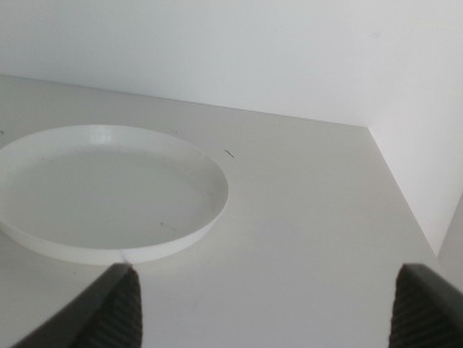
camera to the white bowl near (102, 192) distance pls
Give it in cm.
roughly 44.5 cm

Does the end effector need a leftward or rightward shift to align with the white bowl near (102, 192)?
left

